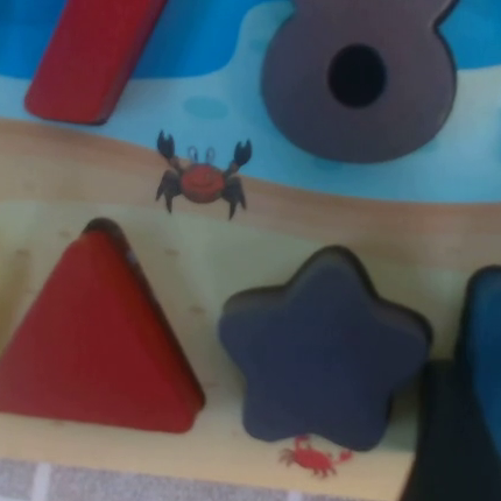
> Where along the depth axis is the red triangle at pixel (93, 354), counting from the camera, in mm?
About 117 mm.
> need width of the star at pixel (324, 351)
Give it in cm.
3 cm
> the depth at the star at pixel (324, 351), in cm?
Roughly 12 cm.
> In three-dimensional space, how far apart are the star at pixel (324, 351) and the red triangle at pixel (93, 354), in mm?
Looks like 38 mm.
